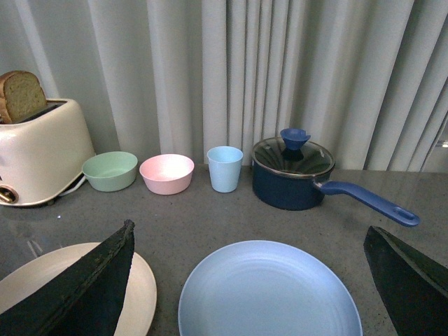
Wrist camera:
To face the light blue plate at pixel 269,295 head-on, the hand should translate 5.5 cm right and 27.1 cm down.
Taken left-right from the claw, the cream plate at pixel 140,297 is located 11.7 cm left.
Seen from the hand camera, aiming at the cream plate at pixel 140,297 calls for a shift down.
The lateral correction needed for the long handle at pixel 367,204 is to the right.
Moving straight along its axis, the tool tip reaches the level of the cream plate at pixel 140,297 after 15.3 cm.
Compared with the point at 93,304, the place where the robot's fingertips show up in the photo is higher.
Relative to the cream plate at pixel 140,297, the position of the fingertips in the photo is higher.
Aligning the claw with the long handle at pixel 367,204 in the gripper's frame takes 22.1 cm right and 19.7 cm down.
